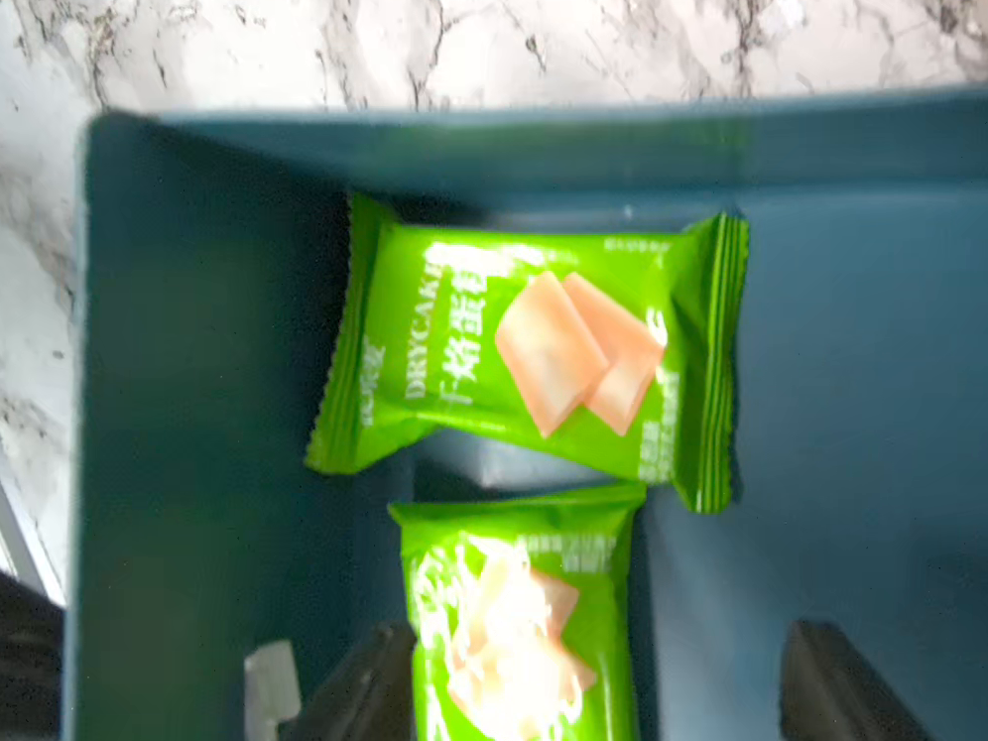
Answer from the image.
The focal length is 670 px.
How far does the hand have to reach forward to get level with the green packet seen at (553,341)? Close to 1.8 inches.
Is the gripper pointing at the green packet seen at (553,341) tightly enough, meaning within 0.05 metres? Yes
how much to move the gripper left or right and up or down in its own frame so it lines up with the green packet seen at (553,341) It's 0.3 inches left and 0.9 inches up.
